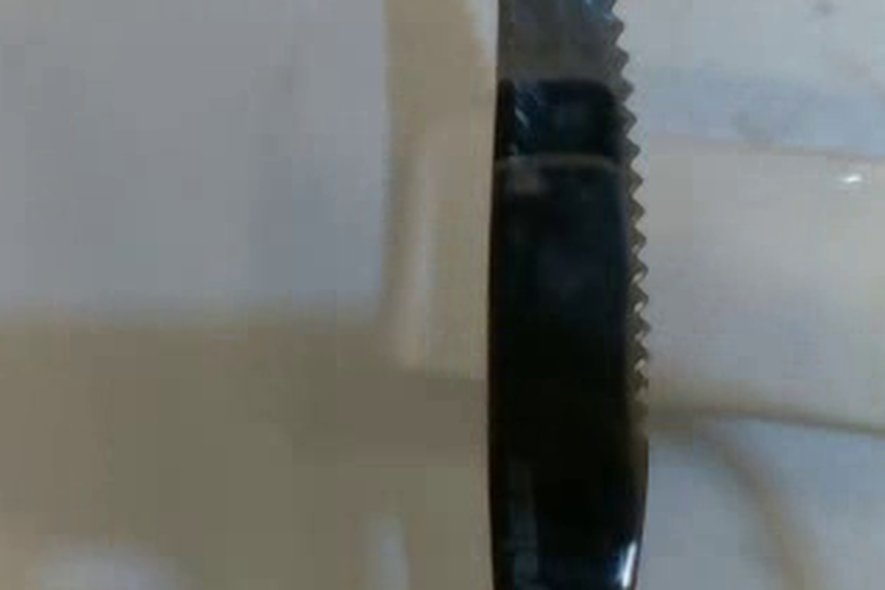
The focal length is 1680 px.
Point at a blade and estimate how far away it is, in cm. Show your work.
Position in the image: (566, 274)
Opposite edges: (491, 350), (644, 350)
Span in the image = 644 - 491 = 153 px
Physical span ≈ 1.5 cm
Distance = focal length * physical span / span in the image = 1680 * 1.5 / 153 = 16.5 cm
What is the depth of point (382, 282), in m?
0.219
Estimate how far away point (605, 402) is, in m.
0.162
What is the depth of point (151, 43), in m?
0.219
